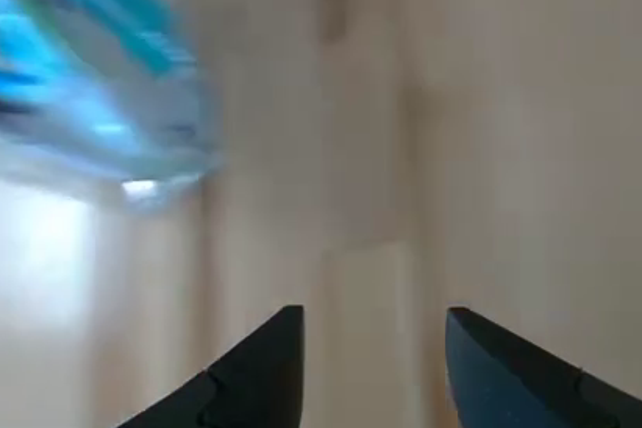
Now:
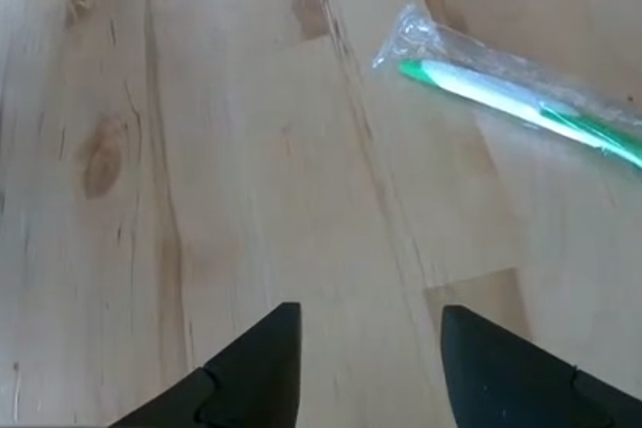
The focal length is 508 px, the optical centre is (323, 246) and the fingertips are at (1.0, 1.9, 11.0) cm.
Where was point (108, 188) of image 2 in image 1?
[347, 31]
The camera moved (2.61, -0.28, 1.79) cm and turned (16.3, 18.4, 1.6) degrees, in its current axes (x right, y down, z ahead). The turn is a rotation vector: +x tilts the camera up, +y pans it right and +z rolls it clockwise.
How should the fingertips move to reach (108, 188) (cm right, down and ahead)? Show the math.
Match in image 1: (347, 31)
Lens distortion: small
With the camera's turn undone = (347, 31) rotated by (-16.3, -18.4, -1.6) degrees = (180, 185)
Disparity in x = 180 - 108 = 72 px
Pixels from centre = 180 - 323 = -143 px
Depth = (focal length × move right - pixels from centre × move ahead) / disparity = (508 × 2.61 - (-143) × 1.79) / 72 = (1325.88 - (-255.97)) / 72 = 1581.85 / 72 = 22.0 cm
Right of the camera = (x - centre x) × depth / focal length = (108 - 323) × 22.0 / 508 = -9.3 cm
Down from the camera = (y - centre y) × depth / focal length = (188 - 246) × 22.0 / 508 = -2.5 cm
From the fingertips = (right, down, depth) - fingertips = (-9.3, -2.5, 22.0) - (1.0, 1.9, 11.0) = (-10.3, -4.4, 11.0) cm
Between the fingers? no
